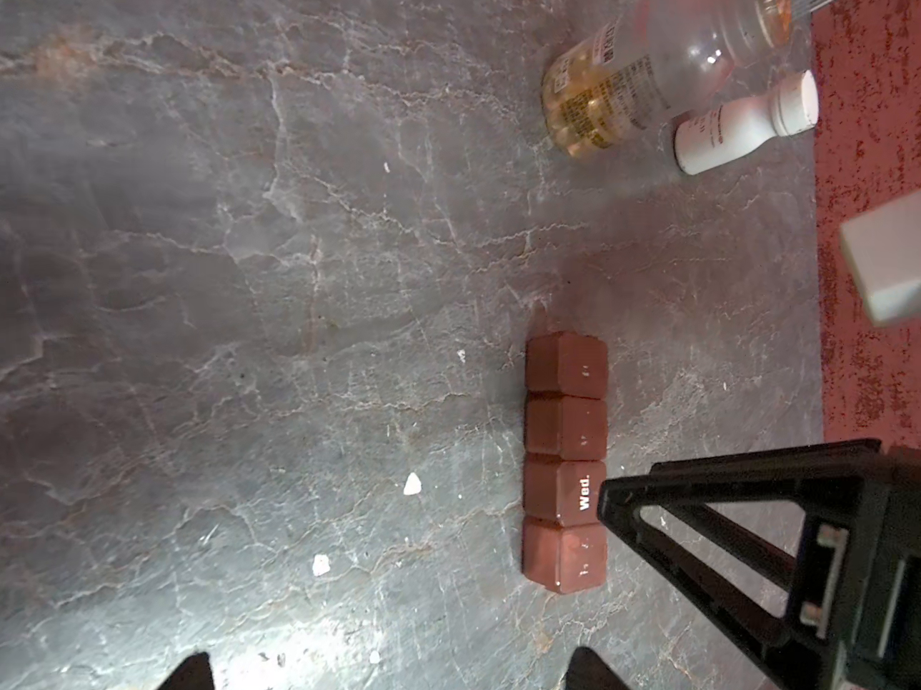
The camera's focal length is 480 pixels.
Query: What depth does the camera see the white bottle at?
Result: That's 12.8 inches.
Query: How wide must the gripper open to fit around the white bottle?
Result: Close to 1.3 inches.
